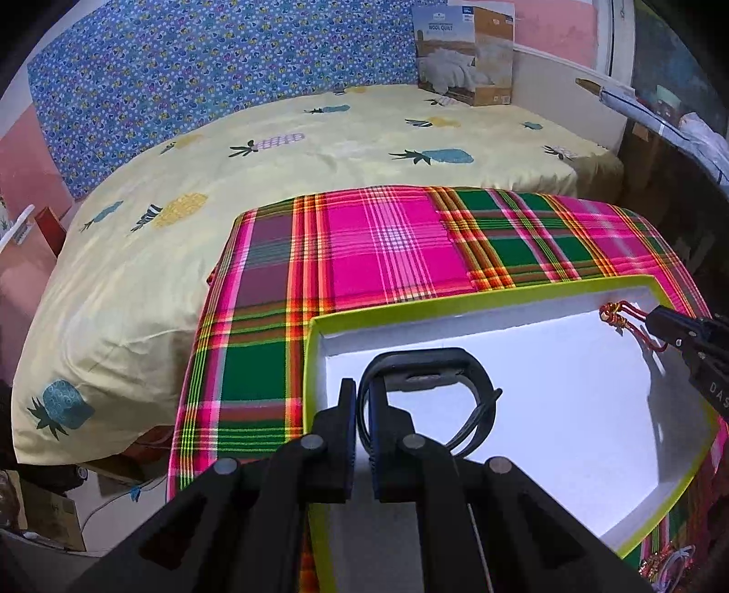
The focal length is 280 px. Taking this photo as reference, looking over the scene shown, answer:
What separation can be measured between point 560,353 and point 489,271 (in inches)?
3.07

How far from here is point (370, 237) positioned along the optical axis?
21.0 cm

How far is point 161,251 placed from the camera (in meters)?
0.337

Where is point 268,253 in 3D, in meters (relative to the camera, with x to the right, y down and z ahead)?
(-0.071, -0.046, 0.204)

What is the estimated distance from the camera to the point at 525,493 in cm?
4.9

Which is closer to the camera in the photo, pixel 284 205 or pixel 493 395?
pixel 493 395

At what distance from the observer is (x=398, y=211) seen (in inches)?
9.01

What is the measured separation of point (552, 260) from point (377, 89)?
1.267 meters

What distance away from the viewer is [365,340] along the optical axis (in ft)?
0.471

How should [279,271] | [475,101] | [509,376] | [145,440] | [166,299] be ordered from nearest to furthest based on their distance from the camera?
1. [509,376]
2. [279,271]
3. [166,299]
4. [145,440]
5. [475,101]

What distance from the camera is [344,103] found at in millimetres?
844

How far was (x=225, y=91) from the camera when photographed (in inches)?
29.49

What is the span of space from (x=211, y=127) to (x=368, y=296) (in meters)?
1.066

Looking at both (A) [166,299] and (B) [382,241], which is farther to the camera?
(A) [166,299]

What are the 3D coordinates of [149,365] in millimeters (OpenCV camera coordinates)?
(-260, 64, 270)

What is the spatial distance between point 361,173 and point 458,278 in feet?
1.095

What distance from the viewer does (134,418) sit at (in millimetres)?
310
